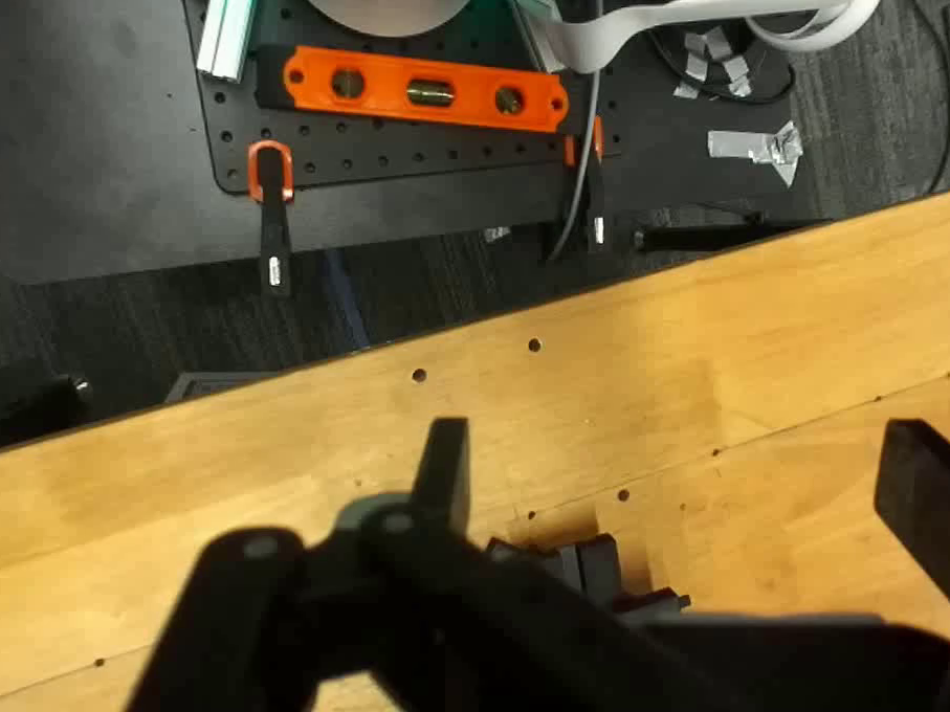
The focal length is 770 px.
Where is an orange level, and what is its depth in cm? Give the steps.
Pixel: (335, 82)
Endpoints: (411, 120), (417, 58)
Span in pixels = sqrt((417 - 411)**2 + (120 - 58)**2) = 62 px
True span ~ 4.1 cm
Distance from the camera = focal length * true span / span in pixels = 770 * 4.1 / 62 = 50.9 cm
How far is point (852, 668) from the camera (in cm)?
8.8
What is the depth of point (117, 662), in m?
0.484
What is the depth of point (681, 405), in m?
0.554
